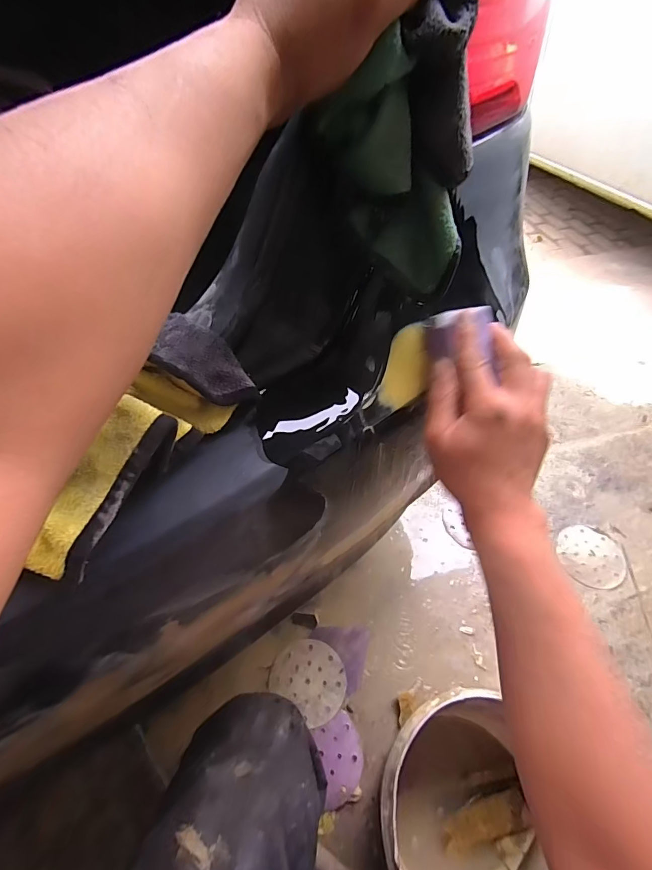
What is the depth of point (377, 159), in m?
0.287
